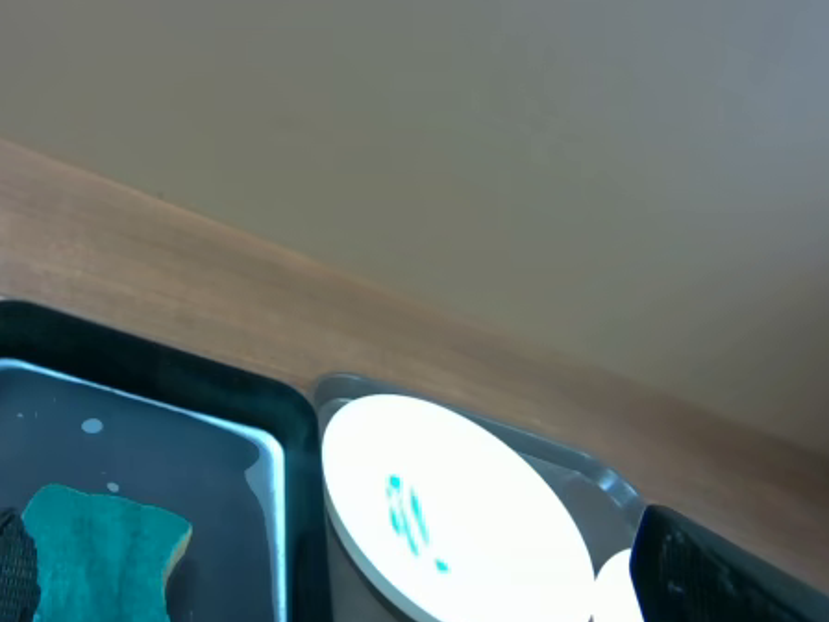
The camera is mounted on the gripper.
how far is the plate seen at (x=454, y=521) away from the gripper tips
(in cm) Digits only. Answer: 30.5
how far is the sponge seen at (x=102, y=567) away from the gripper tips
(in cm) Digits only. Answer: 16.5
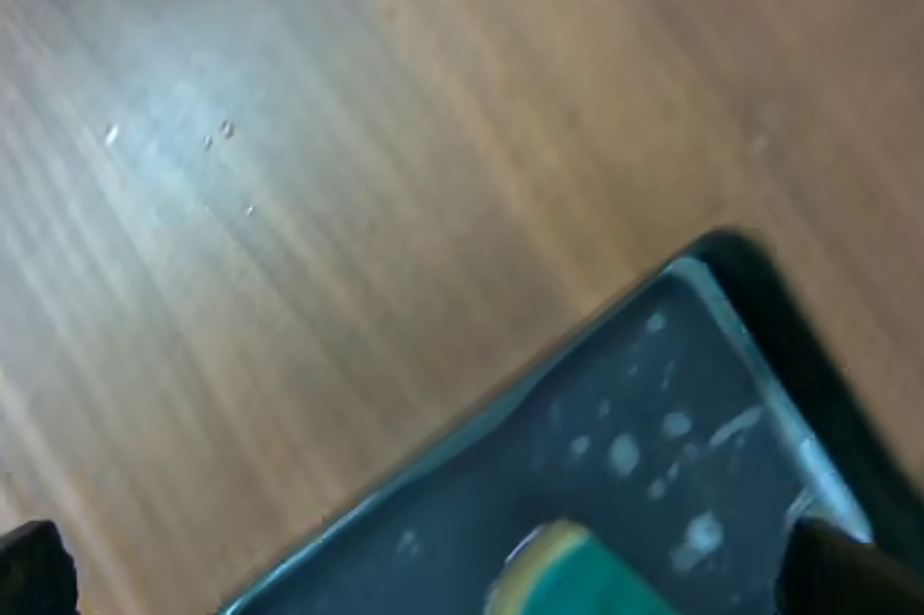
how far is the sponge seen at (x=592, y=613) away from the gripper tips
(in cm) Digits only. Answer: 19.5
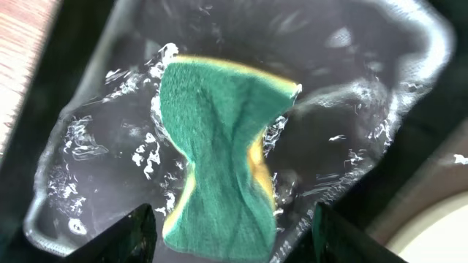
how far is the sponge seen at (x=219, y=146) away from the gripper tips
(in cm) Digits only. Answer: 3.6
